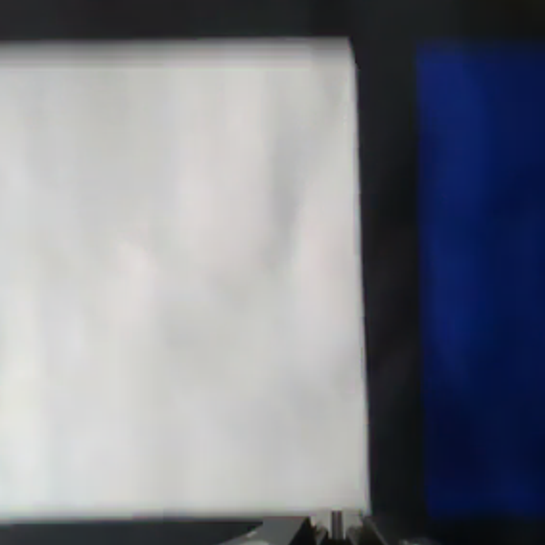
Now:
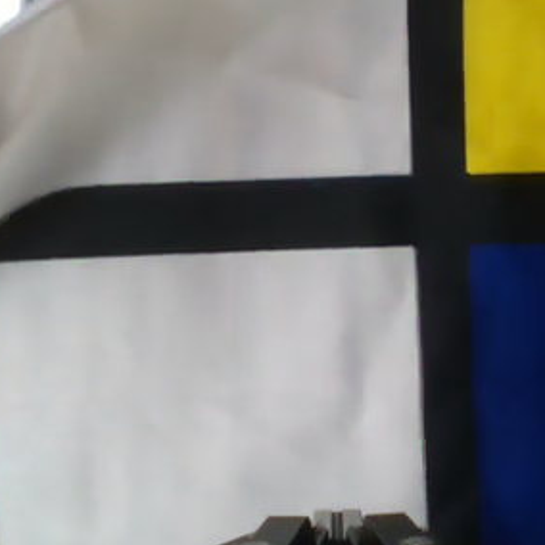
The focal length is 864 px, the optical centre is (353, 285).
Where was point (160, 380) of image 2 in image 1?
[66, 208]
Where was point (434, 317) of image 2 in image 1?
[377, 138]
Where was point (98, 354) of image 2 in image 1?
out of view
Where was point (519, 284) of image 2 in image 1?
[475, 99]
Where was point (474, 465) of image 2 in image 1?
[420, 306]
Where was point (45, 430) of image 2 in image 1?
out of view
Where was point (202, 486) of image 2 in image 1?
[119, 326]
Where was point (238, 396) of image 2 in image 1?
[156, 227]
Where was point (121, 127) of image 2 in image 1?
out of view
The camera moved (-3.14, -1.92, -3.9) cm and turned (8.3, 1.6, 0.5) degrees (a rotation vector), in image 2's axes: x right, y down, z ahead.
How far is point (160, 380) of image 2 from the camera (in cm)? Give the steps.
In image 1: (66, 208)
Lens distortion: small
Without the rotation = (66, 208) rotated by (-8.3, -1.6, -0.5) degrees = (39, 336)
Disparity in x = 39 - 160 = -121 px
Pixels from centre = 39 - 353 = -314 px
Depth = (focal length · move right - pixels from centre · move ahead) / disparity = (864 · (-3.14) - (-314) · (-3.9)) / (-121) = (-2712.96 - 1224.6) / (-121) = -3937.56 / (-121) = 32.5 cm
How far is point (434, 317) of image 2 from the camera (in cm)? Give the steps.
In image 1: (377, 138)
Lens distortion: small
Without the rotation = (377, 138) rotated by (-8.3, -1.6, -0.5) degrees = (352, 264)
Disparity in x = 352 - 434 = -82 px
Pixels from centre = 352 - 353 = -1 px
Depth = (focal length · move right - pixels from centre · move ahead) / disparity = (864 · (-3.14) - (-1) · (-3.9)) / (-82) = (-2712.96 - 3.9) / (-82) = -2716.86 / (-82) = 33.1 cm
